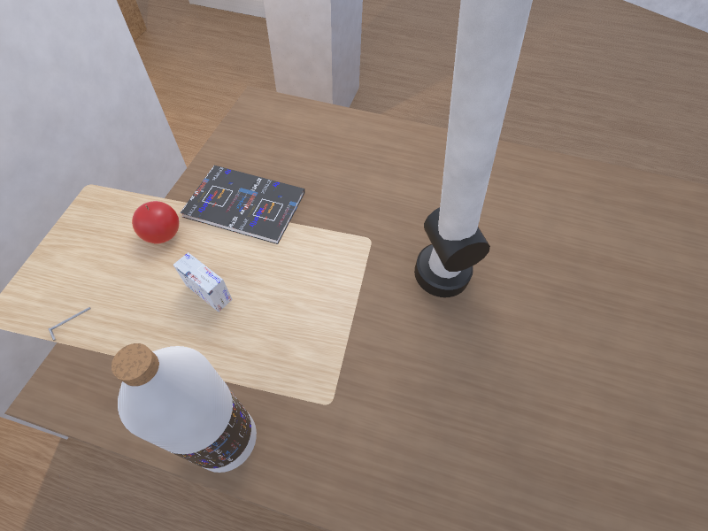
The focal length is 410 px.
The distance from the camera to the bottle @ (182, 406) is 36.1cm.
The image puts the book @ (244, 203) at a depth of 80.2cm.
From the look of it, the box @ (203, 281) is 64.2cm from the camera.
The depth at the spot at pixel (583, 361) is 66.1cm.
From the look of it, the spot at pixel (3, 97) is 77.4cm from the camera.
Of the two, the spot at pixel (642, 457) and the spot at pixel (12, 36), the one nearest the camera is the spot at pixel (642, 457).
Measured from the camera, the spot at pixel (219, 451) is 46.9cm away.
Of the spot at pixel (96, 120) and the spot at pixel (235, 375), the camera is closer to the spot at pixel (235, 375).
